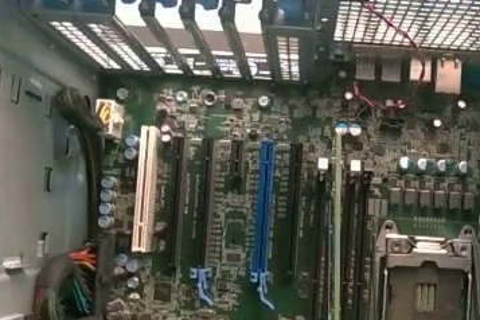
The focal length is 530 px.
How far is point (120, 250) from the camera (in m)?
0.368
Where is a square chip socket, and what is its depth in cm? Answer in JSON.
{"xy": [425, 304], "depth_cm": 37.0}
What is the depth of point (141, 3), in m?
0.268
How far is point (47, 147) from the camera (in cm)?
31.0
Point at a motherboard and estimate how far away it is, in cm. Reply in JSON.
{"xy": [425, 217], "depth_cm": 37.5}
